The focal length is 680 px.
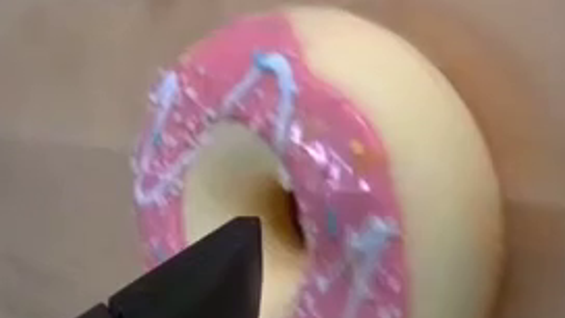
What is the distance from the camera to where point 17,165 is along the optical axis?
9.97 inches

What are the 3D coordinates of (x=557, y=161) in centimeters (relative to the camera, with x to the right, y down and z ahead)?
(4.8, 0.0, 11.3)

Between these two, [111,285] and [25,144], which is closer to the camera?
[111,285]

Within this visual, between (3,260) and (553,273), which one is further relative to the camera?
(3,260)

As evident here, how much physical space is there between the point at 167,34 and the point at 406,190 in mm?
100

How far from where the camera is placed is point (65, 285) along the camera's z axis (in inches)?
9.46

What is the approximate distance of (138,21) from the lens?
19.2 cm

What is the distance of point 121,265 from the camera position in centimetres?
21.5

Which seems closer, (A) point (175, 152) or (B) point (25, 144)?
(A) point (175, 152)

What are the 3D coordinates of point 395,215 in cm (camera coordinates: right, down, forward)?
(1.8, 0.9, 10.5)

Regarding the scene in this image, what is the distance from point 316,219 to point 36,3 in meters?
0.16

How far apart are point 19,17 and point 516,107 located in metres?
0.18

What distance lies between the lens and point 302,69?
0.375ft

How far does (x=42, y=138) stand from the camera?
23.8 cm

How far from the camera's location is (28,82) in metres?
0.24

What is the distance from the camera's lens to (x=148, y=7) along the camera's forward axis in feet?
0.62

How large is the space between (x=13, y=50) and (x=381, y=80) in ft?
0.57
